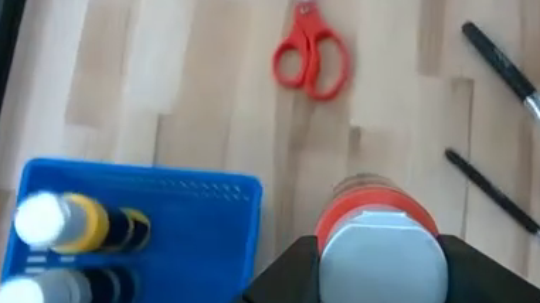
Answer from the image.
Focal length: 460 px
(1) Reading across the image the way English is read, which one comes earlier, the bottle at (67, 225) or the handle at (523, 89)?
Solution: the bottle
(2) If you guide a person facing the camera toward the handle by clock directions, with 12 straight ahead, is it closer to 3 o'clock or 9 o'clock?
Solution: 9 o'clock
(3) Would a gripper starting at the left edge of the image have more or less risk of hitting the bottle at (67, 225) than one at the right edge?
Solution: more
